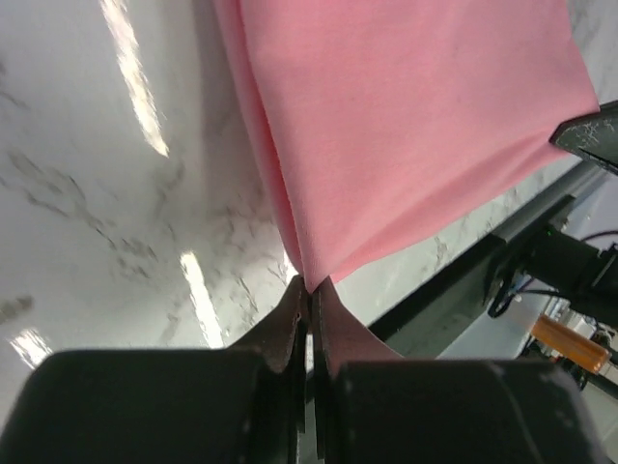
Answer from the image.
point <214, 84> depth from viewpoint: 0.115 meters
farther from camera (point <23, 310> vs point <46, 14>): point <23, 310>
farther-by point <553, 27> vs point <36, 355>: 0.068 meters
